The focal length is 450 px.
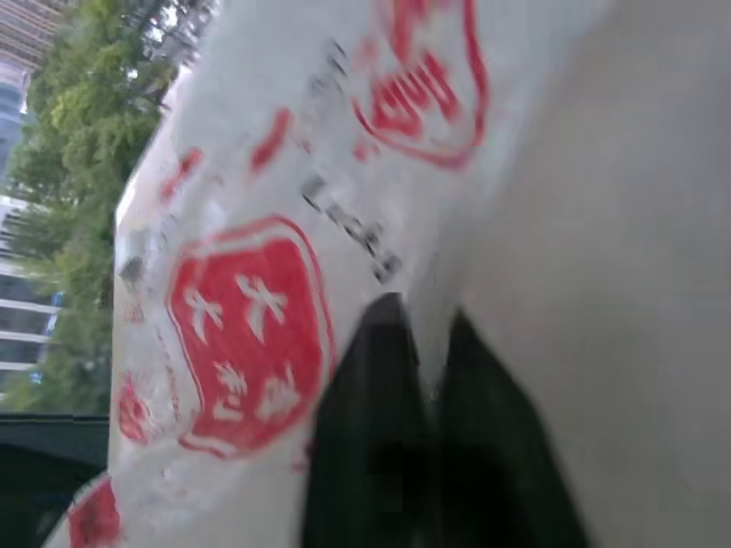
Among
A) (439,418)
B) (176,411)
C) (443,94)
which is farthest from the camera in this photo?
(176,411)

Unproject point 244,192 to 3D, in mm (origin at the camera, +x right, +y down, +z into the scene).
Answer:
(-44, -31, 165)

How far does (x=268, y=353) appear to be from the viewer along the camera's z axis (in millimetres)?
141

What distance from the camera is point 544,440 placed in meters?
0.062

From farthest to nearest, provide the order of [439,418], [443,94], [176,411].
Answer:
[176,411], [443,94], [439,418]

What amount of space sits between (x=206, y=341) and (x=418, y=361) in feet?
0.377

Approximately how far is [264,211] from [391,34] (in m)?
0.070

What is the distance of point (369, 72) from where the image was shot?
0.450 feet

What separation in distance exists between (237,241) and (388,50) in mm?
81

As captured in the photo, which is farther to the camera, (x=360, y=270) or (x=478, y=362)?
(x=360, y=270)

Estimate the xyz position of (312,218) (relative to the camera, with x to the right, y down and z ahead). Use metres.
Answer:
(-0.017, -0.018, 0.145)

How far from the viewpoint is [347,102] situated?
0.144 meters

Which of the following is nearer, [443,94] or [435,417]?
[435,417]

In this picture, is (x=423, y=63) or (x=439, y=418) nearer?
(x=439, y=418)

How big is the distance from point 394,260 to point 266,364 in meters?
0.055

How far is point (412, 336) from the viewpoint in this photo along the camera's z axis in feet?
0.247

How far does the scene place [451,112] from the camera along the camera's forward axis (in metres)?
0.121

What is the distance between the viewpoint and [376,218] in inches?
5.11

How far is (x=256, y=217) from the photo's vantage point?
15.9 centimetres

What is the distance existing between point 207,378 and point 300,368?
4.7cm

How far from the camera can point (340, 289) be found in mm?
131

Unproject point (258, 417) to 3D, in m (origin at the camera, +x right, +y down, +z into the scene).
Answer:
(-0.032, 0.043, 0.138)
